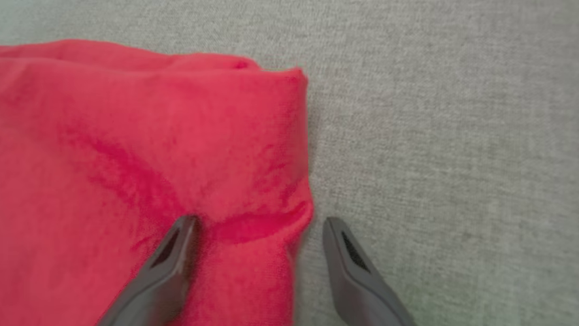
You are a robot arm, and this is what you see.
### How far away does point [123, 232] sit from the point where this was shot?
10.7 centimeters

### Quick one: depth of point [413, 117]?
10.6 centimeters

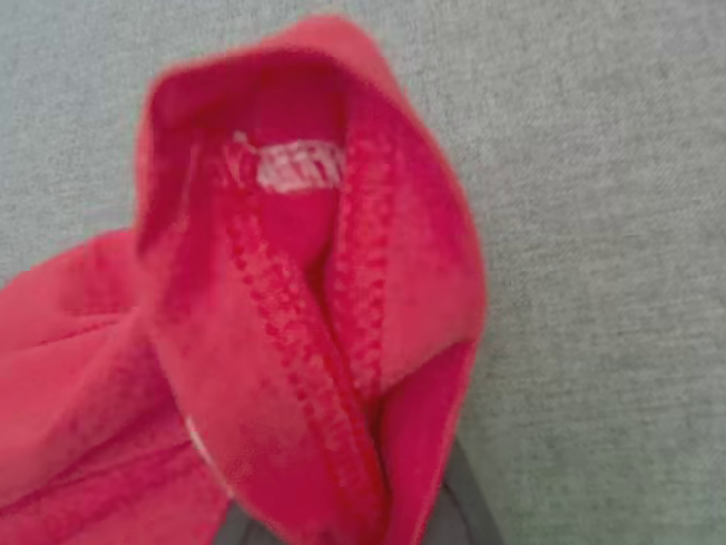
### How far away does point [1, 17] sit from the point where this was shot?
22.6 centimeters

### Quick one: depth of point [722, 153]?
11.0 centimeters

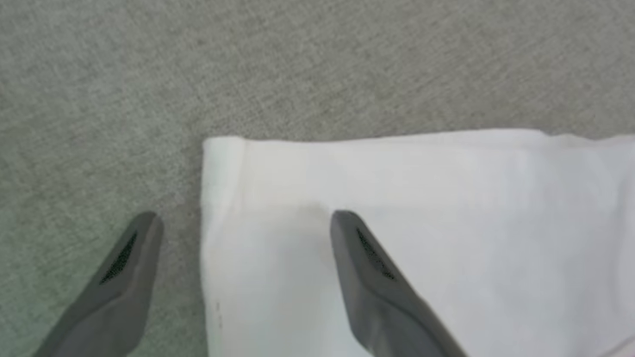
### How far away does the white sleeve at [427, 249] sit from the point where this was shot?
12.3 centimeters

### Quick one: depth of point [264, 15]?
12.4 centimeters

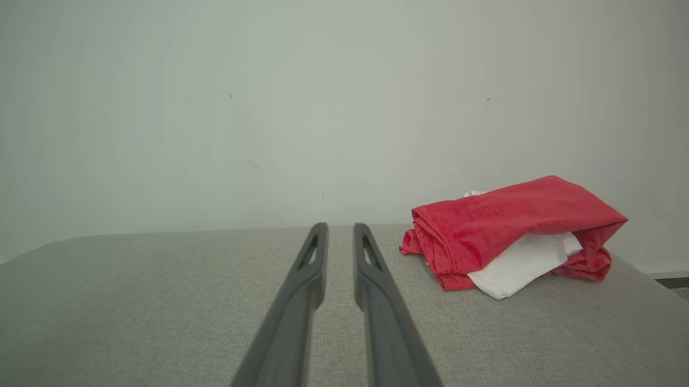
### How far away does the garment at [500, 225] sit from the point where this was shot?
29.8 centimeters

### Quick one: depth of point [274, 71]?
57.6 centimeters

